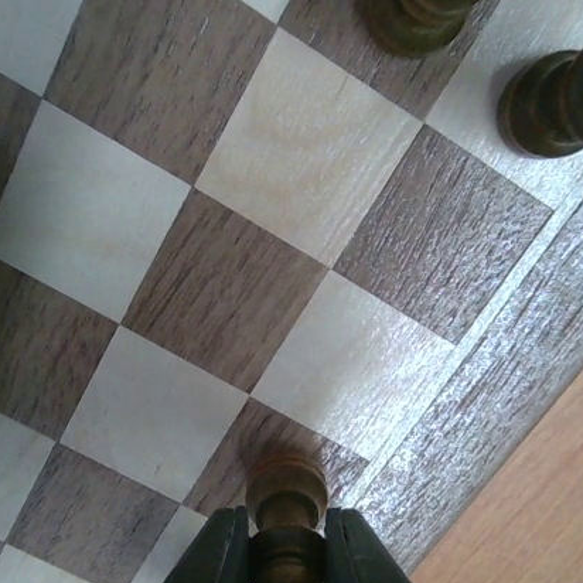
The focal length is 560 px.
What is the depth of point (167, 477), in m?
0.120
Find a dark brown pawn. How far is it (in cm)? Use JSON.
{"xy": [408, 27], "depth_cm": 8.3}
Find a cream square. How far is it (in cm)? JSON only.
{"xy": [307, 152], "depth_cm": 9.9}
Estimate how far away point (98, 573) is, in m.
0.129
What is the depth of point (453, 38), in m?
0.088
